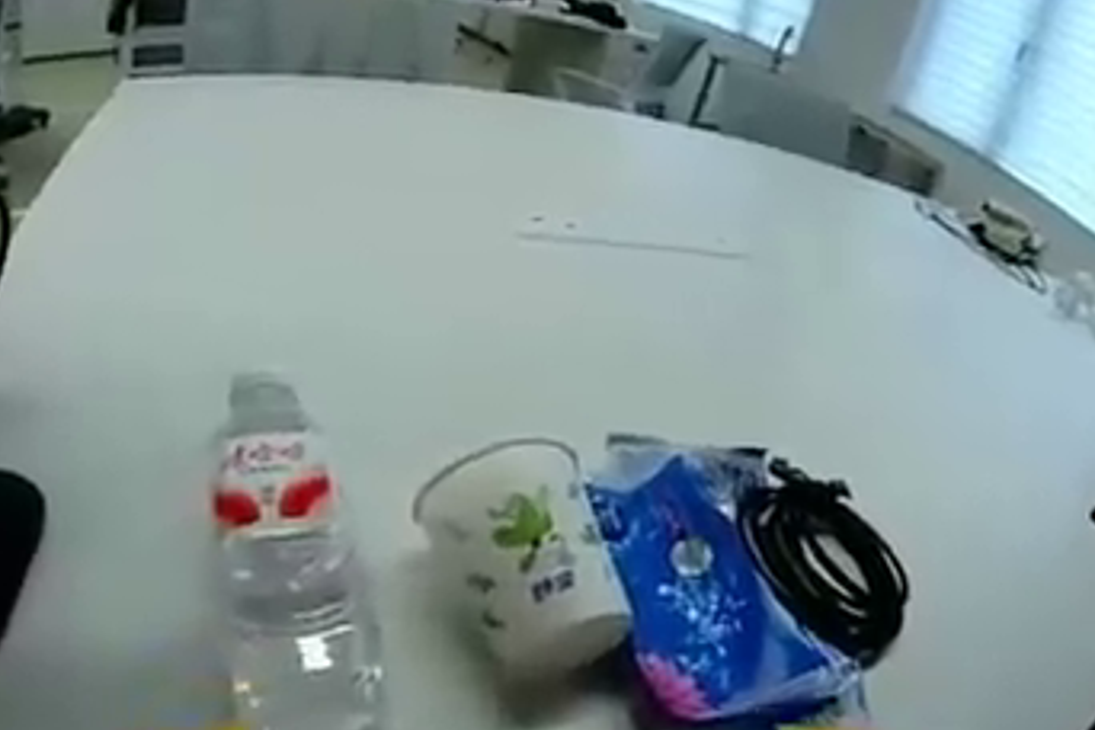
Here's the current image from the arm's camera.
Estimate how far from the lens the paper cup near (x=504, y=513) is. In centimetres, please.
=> Approximately 24.8 centimetres.
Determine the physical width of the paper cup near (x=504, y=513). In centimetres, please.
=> Approximately 5.8 centimetres.
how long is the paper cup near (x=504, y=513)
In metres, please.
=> Approximately 0.089 metres.
